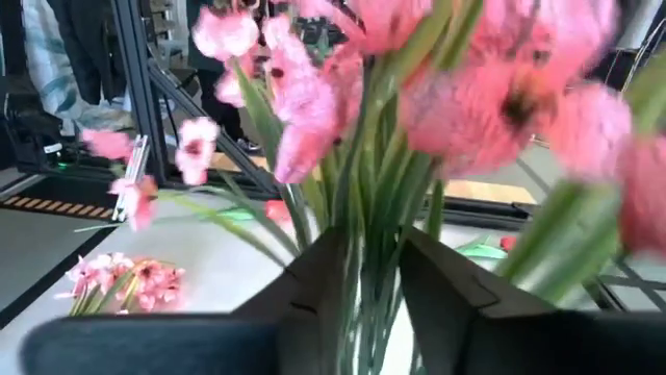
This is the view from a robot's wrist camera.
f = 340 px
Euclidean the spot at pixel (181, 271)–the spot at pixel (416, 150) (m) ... 0.429
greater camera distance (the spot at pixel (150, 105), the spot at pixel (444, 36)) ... spot at pixel (150, 105)
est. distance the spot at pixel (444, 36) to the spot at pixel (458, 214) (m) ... 0.572
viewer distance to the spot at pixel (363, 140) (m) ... 0.102
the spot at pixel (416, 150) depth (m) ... 0.098
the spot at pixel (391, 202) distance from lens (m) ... 0.103
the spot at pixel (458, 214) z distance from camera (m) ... 0.619
